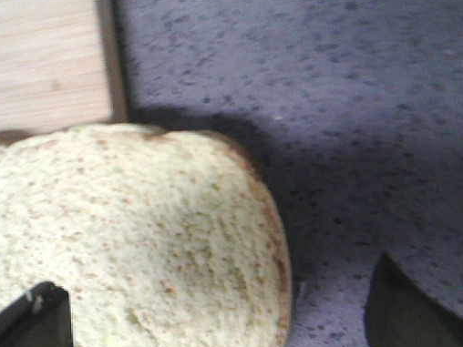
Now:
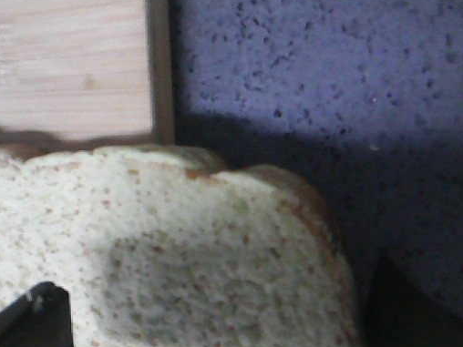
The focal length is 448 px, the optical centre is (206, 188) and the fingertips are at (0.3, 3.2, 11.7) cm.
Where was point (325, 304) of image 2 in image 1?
[255, 219]
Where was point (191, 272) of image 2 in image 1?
[153, 213]
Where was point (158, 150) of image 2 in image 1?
[119, 123]
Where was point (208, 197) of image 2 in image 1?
[161, 152]
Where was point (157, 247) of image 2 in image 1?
[125, 198]
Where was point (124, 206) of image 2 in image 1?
[95, 169]
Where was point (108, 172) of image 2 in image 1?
[80, 144]
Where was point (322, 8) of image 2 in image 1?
[229, 21]
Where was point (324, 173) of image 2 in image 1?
[245, 140]
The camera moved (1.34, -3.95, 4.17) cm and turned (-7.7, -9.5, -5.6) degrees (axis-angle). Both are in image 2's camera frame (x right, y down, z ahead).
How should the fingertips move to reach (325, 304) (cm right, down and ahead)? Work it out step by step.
Same point in image 1: (255, 219)
Lens distortion: small
With the camera's turn undone = (255, 219) rotated by (7.7, 9.5, 5.6) degrees = (332, 167)
Shift in y = 167 - 304 = -137 px
Pixels from centre = 167 - 188 = -21 px
Depth = (focal length * move down - pixels from centre * move ahead) / shift = (448 * (-3.95) - (-21) * 4.17) / (-137) = (-1769.6 - (-87.57)) / (-137) = -1682.03 / (-137) = 12.3 cm
Right of the camera = (x - centre x) * depth / focal length = (325 - 206) * 12.3 / 448 = 3.3 cm
Down from the camera = (y - centre y) * depth / focal length = (304 - 188) * 12.3 / 448 = 3.2 cm
From the fingertips = (right, down, depth) - fingertips = (3.3, 3.2, 12.3) - (0.3, 3.2, 11.7) = (3.0, 0.0, 0.6) cm
Would closing now pinch that exact spot? maybe
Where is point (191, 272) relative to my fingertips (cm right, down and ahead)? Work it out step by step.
Same point in image 1: (153, 213)
Lens distortion: small
With the camera's turn undone = (153, 213) rotated by (7.7, 9.5, 5.6) degrees = (228, 151)
Shift in y = 151 - 272 = -121 px
Pixels from centre = 151 - 188 = -37 px
Depth = (focal length * move down - pixels from centre * move ahead) / shift = (448 * (-3.95) - (-37) * 4.17) / (-121) = (-1769.6 - (-154.29)) / (-121) = -1615.31 / (-121) = 13.3 cm
Right of the camera = (x - centre x) * depth / focal length = (191 - 206) * 13.3 / 448 = -0.4 cm
Down from the camera = (y - centre y) * depth / focal length = (272 - 188) * 13.3 / 448 = 2.5 cm
From the fingertips = (right, down, depth) - fingertips = (-0.4, 2.5, 13.3) - (0.3, 3.2, 11.7) = (-0.7, -0.7, 1.6) cm
Would closing now pinch that exact spot? no
